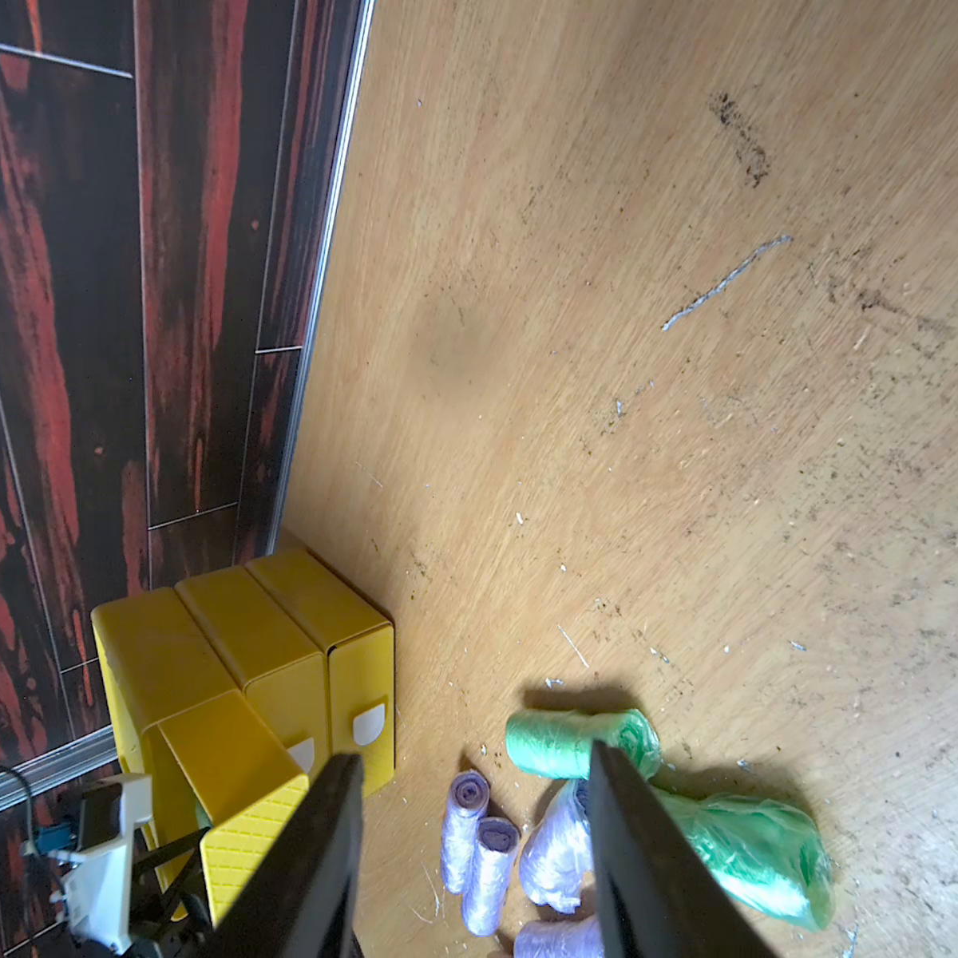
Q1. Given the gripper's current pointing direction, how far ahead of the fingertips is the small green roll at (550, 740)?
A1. 179 millimetres

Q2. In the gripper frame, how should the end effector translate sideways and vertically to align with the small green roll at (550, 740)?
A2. 56 millimetres to the right; 212 millimetres down

